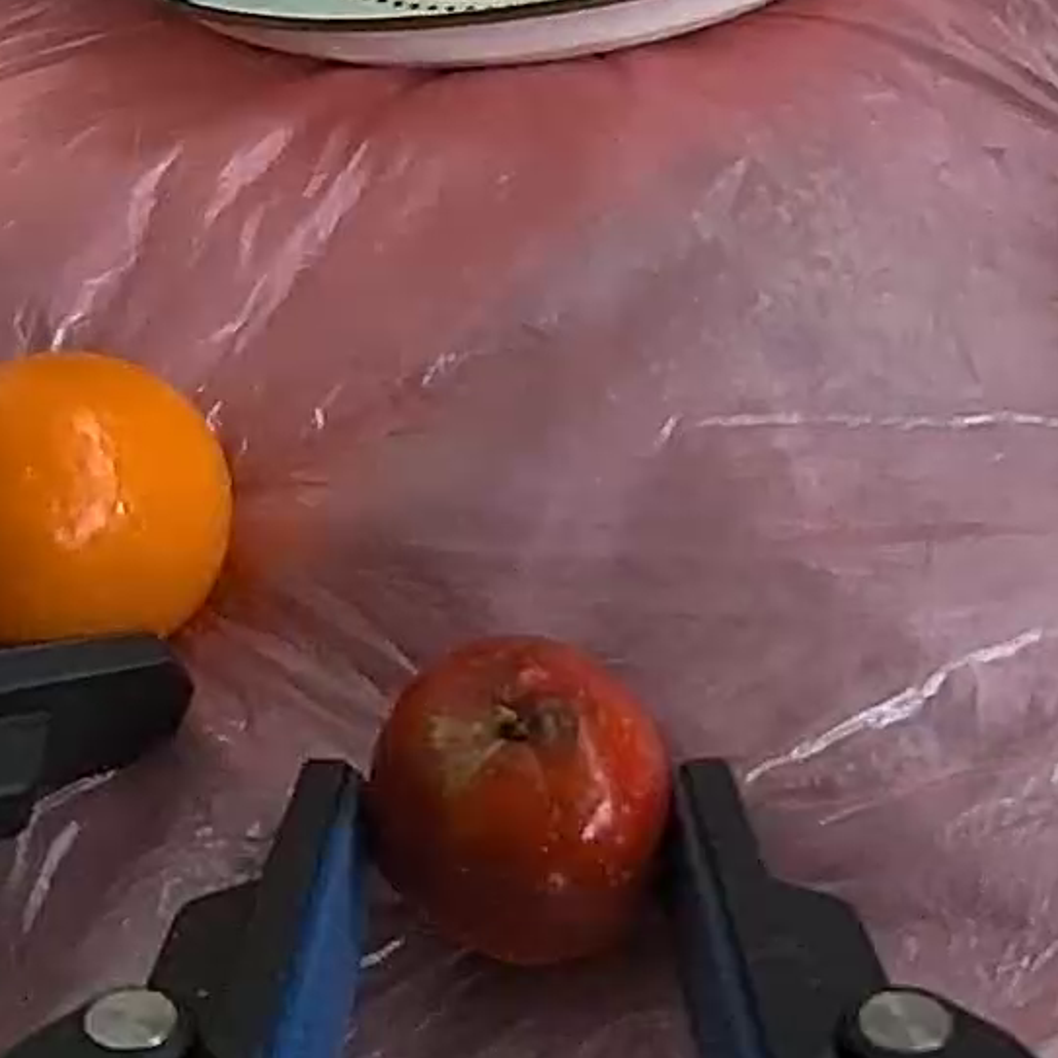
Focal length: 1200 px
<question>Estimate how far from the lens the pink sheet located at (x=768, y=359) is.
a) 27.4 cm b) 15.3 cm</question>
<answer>b) 15.3 cm</answer>
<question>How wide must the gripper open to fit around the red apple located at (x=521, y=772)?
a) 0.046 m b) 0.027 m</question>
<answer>b) 0.027 m</answer>
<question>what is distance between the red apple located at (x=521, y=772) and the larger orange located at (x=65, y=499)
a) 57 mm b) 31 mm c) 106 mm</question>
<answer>a) 57 mm</answer>
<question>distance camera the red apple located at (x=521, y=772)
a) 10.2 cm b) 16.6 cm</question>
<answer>a) 10.2 cm</answer>
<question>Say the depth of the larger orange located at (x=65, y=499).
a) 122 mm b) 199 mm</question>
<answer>a) 122 mm</answer>
